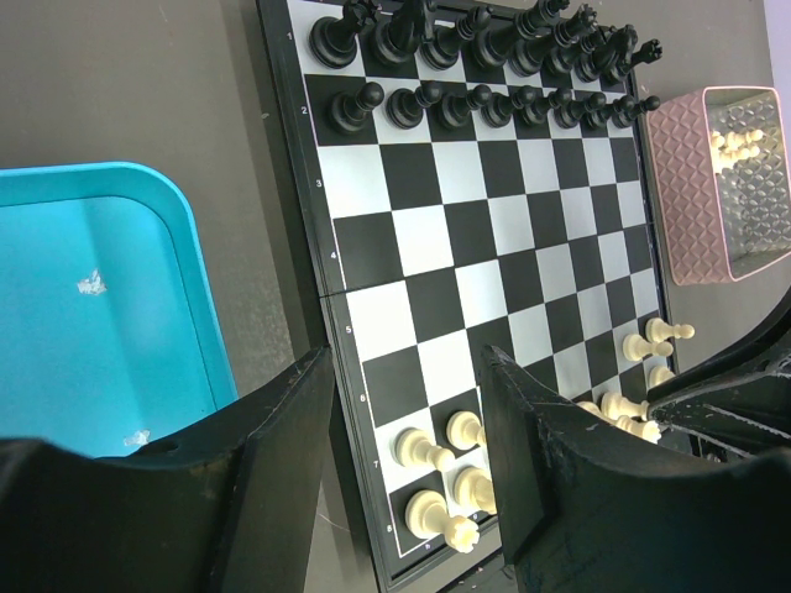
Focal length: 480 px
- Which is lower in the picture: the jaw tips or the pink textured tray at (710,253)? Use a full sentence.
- The jaw tips are lower in the picture.
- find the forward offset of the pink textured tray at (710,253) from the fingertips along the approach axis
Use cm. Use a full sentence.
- Along where the gripper points, the separation between its tips and the pink textured tray at (710,253) is 22.4 cm.
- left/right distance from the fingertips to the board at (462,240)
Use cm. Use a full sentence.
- The horizontal offset in the image from the tool tip to the board at (462,240) is 3.3 cm right.
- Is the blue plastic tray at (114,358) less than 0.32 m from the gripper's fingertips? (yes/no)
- Yes.
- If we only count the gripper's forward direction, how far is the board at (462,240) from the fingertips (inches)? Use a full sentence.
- The approach-axis offset between the TCP and the board at (462,240) is 5.0 in.
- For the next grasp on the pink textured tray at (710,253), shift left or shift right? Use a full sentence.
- To line up with the pink textured tray at (710,253), the gripper must shift right.
